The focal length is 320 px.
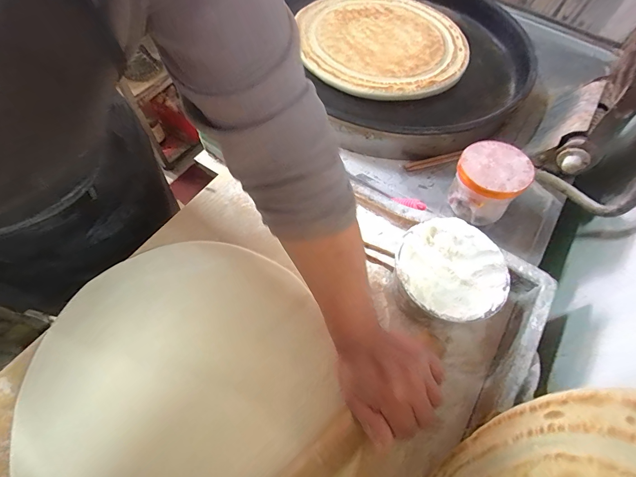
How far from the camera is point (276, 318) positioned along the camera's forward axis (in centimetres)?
42.3

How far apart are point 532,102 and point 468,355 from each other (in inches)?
21.78

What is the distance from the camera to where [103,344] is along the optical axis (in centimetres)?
39.9

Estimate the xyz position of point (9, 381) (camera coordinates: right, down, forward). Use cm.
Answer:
(-36.3, 16.8, 37.8)

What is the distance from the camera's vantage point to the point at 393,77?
0.629 m

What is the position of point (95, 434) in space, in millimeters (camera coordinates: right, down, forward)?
(-241, 212, 347)

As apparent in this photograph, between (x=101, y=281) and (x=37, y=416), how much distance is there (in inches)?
6.37

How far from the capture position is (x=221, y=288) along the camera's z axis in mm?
449

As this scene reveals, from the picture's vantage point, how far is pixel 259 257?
46.0cm

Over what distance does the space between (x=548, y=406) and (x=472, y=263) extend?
0.586 feet

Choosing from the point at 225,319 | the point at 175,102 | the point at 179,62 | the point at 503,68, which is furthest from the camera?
the point at 175,102

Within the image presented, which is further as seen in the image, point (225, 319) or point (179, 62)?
point (225, 319)

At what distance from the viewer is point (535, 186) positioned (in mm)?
543

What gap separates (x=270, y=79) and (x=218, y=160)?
0.629m

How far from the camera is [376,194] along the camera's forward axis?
496mm

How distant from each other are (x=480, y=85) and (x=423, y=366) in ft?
2.013

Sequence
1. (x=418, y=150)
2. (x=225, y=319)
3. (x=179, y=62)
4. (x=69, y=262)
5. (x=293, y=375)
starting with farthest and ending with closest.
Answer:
(x=418, y=150) → (x=69, y=262) → (x=225, y=319) → (x=293, y=375) → (x=179, y=62)

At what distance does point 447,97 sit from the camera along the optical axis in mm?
638

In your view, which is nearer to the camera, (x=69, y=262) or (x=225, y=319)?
(x=225, y=319)

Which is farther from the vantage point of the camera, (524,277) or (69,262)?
(69,262)

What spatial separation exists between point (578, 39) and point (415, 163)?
0.512 metres

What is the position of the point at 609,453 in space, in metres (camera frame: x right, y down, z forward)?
(0.173, 0.128, 0.191)

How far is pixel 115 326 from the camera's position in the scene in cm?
41.2
